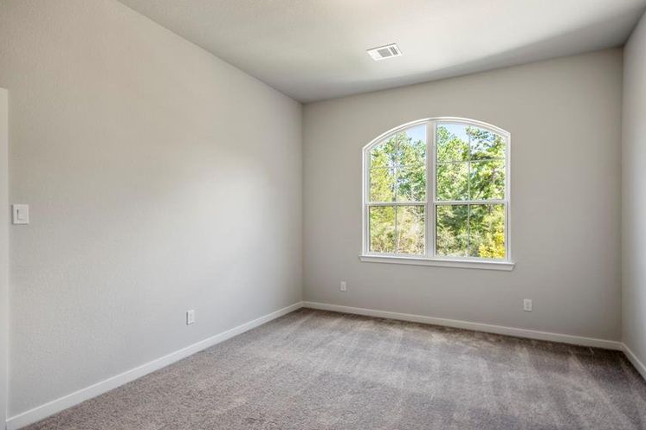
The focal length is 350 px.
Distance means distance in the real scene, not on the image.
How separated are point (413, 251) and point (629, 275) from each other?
82.1 inches

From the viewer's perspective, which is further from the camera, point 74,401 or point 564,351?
point 564,351

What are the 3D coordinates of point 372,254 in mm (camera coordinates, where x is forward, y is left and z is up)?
(4601, -665, -530)

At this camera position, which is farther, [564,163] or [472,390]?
[564,163]

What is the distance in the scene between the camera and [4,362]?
82.8 inches

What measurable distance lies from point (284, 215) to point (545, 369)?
3.27 m

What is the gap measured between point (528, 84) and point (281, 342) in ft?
12.4

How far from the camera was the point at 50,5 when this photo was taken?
2337 millimetres

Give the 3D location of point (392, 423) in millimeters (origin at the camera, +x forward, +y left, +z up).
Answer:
(2160, -439, -1309)

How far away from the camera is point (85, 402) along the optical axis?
2.44m

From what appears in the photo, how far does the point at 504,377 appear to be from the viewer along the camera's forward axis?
2745 millimetres

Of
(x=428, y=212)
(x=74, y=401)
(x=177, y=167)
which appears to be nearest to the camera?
(x=74, y=401)

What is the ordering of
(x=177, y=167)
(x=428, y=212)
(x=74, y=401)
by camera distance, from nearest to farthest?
(x=74, y=401) → (x=177, y=167) → (x=428, y=212)

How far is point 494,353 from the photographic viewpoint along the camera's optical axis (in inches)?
128

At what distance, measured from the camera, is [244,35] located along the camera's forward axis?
10.5 feet

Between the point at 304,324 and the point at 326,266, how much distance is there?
935 millimetres

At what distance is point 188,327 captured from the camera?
328 centimetres

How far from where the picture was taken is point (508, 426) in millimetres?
2089

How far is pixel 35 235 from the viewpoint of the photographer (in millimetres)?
2253

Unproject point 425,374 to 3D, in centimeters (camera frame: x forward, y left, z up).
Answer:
(284, -85, -132)

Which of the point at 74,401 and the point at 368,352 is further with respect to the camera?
the point at 368,352

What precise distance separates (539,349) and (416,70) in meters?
3.15

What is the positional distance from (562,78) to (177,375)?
4569mm
